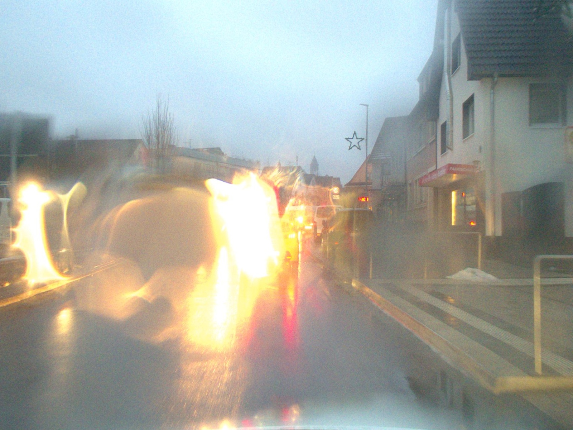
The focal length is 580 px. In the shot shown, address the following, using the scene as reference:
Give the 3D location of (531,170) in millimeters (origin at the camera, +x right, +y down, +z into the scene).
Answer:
(7706, -1340, 18013)

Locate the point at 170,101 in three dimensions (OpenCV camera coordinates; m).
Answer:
(-6.78, -6.30, 33.88)

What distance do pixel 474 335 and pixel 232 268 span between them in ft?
33.1

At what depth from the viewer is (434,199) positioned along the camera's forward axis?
96.8ft

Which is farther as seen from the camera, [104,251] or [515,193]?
[104,251]

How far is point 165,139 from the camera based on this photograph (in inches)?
1316

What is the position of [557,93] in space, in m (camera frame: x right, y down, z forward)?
(8.74, -3.73, 18.51)

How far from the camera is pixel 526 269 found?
14758 mm

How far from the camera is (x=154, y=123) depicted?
33.8 m

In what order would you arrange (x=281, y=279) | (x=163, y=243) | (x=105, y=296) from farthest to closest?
(x=163, y=243)
(x=281, y=279)
(x=105, y=296)

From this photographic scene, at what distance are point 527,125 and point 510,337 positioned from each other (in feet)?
43.1

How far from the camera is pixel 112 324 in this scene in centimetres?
814

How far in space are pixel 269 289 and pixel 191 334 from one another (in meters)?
8.95

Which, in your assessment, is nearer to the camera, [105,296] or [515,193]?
[105,296]

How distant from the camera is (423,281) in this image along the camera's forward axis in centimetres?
1223

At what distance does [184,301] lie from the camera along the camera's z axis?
10.1 m

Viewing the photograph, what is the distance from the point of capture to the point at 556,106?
18505 millimetres

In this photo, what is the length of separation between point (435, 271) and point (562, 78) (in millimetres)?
7805

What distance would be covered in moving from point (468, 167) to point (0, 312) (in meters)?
14.6

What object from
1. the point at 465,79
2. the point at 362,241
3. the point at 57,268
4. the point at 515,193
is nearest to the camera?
the point at 57,268

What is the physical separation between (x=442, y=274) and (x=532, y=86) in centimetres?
763

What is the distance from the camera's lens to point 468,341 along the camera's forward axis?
642cm

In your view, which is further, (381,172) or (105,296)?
(381,172)
